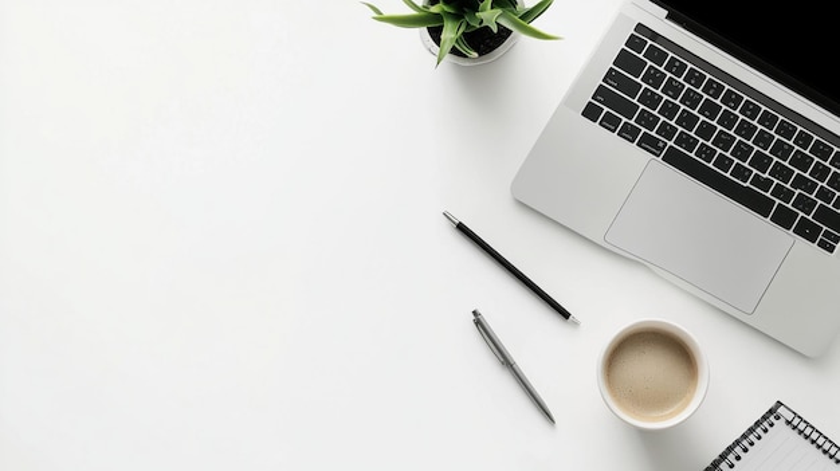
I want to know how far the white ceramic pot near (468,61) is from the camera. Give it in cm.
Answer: 105.2 centimetres
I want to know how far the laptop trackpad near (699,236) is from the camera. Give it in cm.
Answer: 105.5 centimetres
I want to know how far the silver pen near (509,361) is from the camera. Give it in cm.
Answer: 106.9 centimetres
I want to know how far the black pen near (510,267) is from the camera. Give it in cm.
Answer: 107.3 centimetres
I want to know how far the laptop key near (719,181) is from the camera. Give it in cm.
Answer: 105.0 centimetres
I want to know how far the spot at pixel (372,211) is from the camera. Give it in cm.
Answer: 109.5 centimetres
